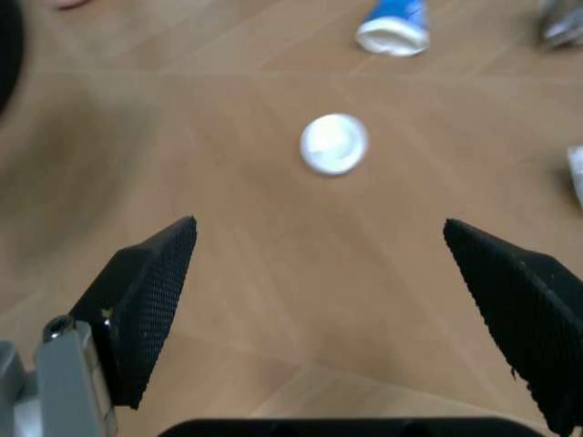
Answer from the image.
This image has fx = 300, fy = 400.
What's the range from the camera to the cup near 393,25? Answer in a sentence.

The depth of the cup near 393,25 is 0.529 m.

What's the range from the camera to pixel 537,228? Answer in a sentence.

The depth of pixel 537,228 is 0.372 m.

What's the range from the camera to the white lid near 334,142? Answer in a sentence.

The depth of the white lid near 334,142 is 0.472 m.

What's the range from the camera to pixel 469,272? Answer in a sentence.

The depth of pixel 469,272 is 0.107 m.

